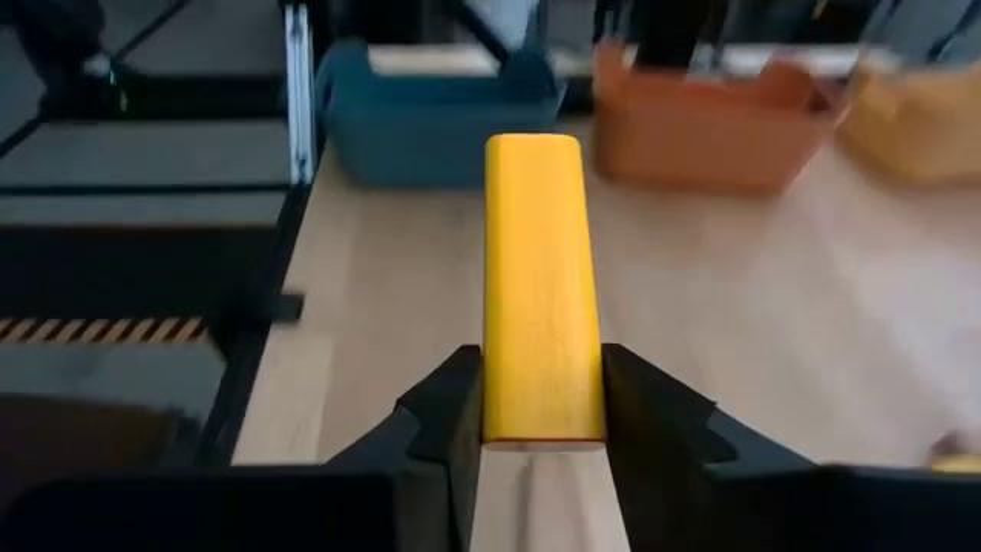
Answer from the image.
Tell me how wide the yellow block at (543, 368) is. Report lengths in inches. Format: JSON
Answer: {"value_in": 0.9}
